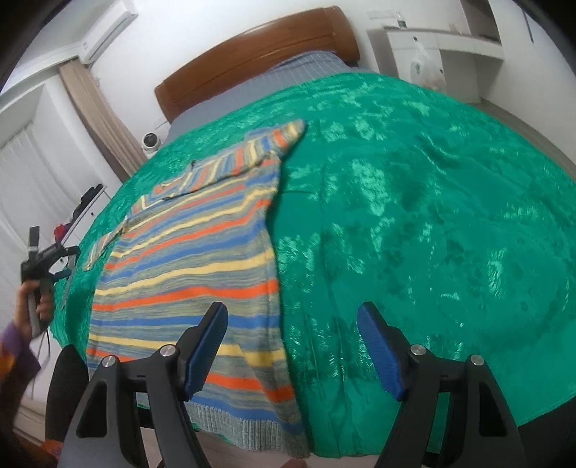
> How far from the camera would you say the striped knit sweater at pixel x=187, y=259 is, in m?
0.221 m
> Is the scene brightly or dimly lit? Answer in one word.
Brightly
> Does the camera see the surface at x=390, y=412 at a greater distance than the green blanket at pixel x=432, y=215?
No
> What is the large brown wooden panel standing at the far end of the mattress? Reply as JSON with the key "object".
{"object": "headboard"}
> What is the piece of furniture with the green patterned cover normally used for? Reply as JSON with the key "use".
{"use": "sleeping"}
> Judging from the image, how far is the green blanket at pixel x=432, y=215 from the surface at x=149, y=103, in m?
2.565 m
